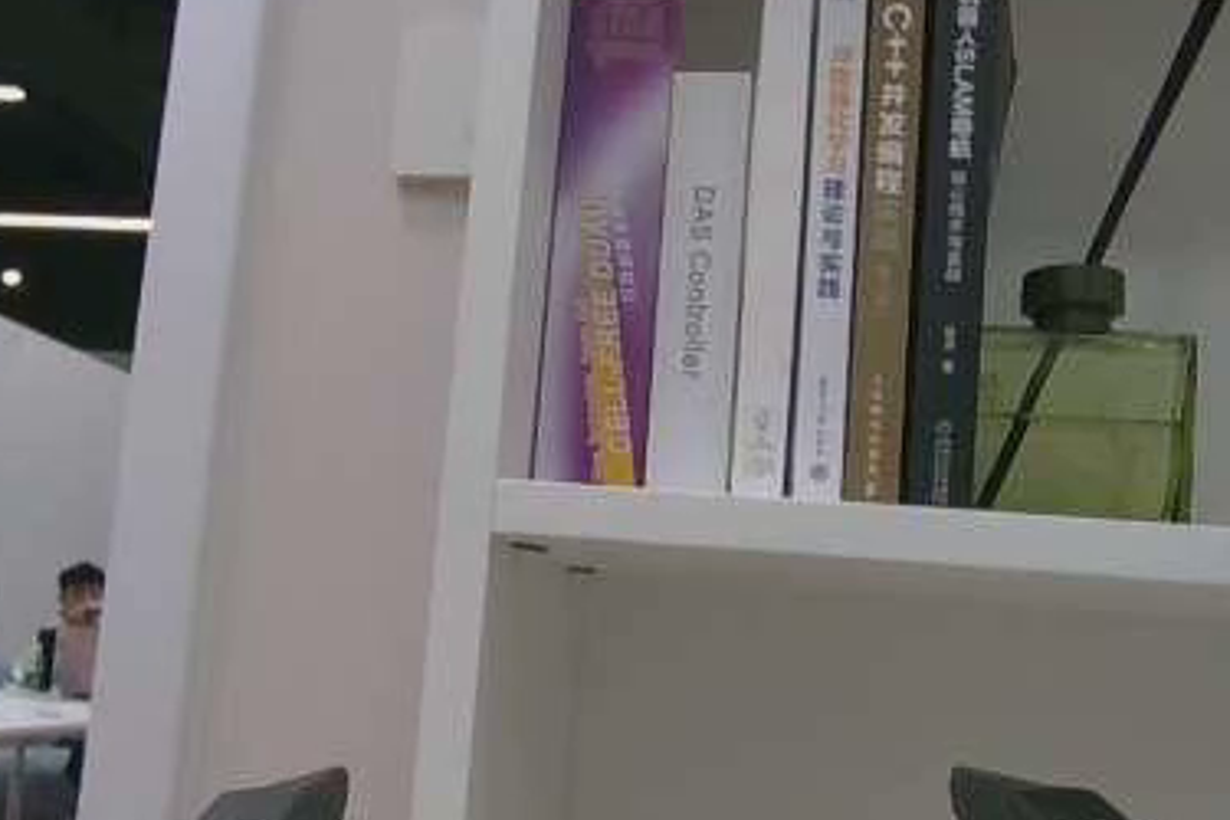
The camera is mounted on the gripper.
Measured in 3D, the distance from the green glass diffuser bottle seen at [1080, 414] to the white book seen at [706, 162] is 179 mm.
